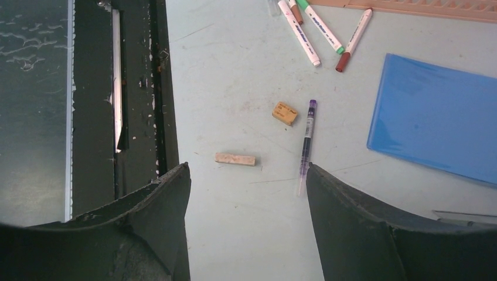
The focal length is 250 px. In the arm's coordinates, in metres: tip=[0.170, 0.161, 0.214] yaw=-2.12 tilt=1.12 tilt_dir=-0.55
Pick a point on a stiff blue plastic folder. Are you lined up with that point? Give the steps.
Stiff blue plastic folder: pixel (433, 123)
Where the gripper would land if lowered vertically: (246, 186)
Gap right in the image ≈ 0.274 m
Gap up in the image ≈ 0.090 m
Image right, in the arm's axes = (cos(yaw), sin(yaw)) = (cos(-2.12), sin(-2.12)) = (-0.522, -0.853)
Image up, in the arm's axes = (-sin(yaw), cos(yaw)) = (0.853, -0.522)
Move = gap right × image right + gap up × image up = 0.274 × (-0.522, -0.853) + 0.090 × (0.853, -0.522) = (-0.066, -0.281) m
New position = tip + move = (0.170, 0.161) + (-0.066, -0.281) = (0.104, -0.120) m
Length of the move = √((-0.066)² + (-0.281)²) = 0.289 m
Lined up (within 0.02 m)? 0.289 ≥ 0.02, so no
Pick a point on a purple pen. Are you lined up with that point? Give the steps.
Purple pen: pixel (313, 103)
Where the gripper would land if lowered vertically: (246, 186)
Gap right in the image ≈ 0.097 m
Gap up in the image ≈ 0.118 m
Image right, in the arm's axes = (cos(yaw), sin(yaw)) = (cos(-2.12), sin(-2.12)) = (-0.522, -0.853)
Image up, in the arm's axes = (-sin(yaw), cos(yaw)) = (0.853, -0.522)
Move = gap right × image right + gap up × image up = 0.097 × (-0.522, -0.853) + 0.118 × (0.853, -0.522) = (0.050, -0.144) m
New position = tip + move = (0.170, 0.161) + (0.050, -0.144) = (0.220, 0.017) m
Length of the move = √(0.050² + (-0.144)²) = 0.152 m
Lined up (within 0.02 m)? 0.152 ≥ 0.02, so no
